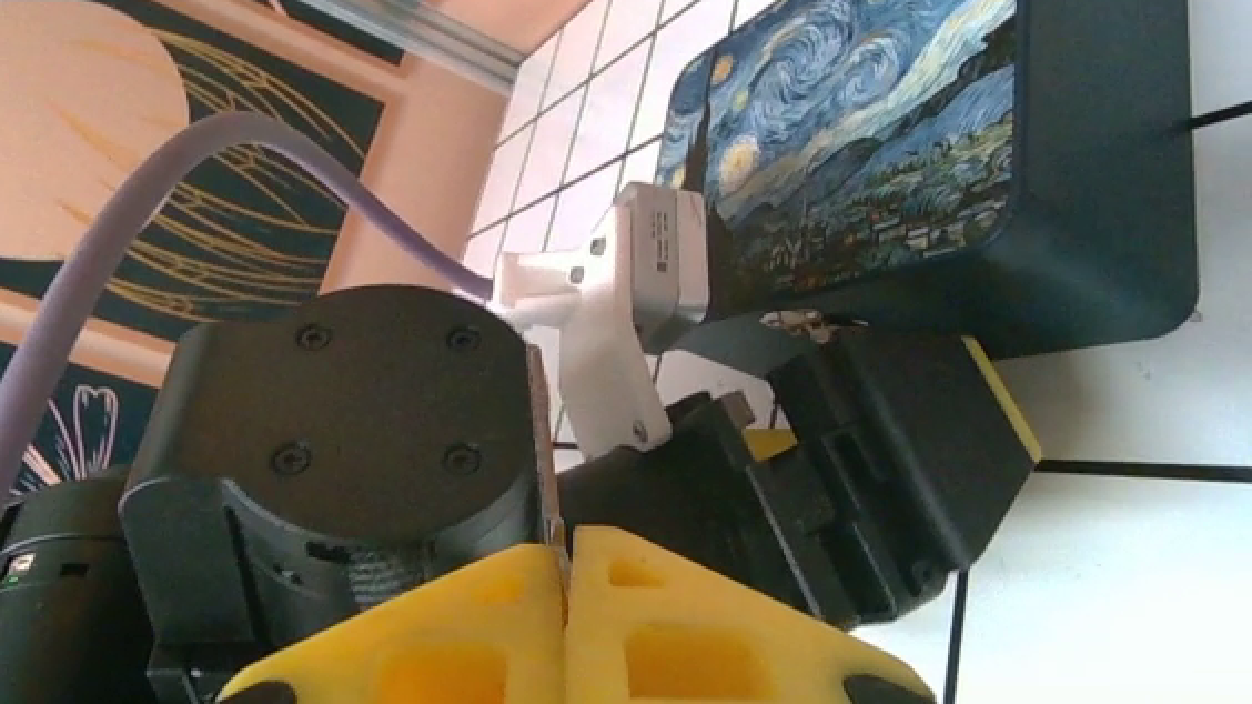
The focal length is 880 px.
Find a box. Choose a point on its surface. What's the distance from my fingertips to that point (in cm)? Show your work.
Where the fingertips would meet: pixel (560, 584), depth ≈ 9.3 cm
Box: pixel (944, 138), depth ≈ 22.8 cm
Forward = object depth - fingertip depth = 22.8 - 9.3 = 13.5 cm
Right of the fingertips ≈ 10.3 cm
Down from the fingertips ≈ -6.6 cm
Total distance = √(forward² + right² + down²) = √(13.5² + 10.3² + (-6.6)²) = 18.2 cm
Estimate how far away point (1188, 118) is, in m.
0.247
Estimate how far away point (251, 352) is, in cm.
15.1
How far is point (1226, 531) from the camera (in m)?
0.205
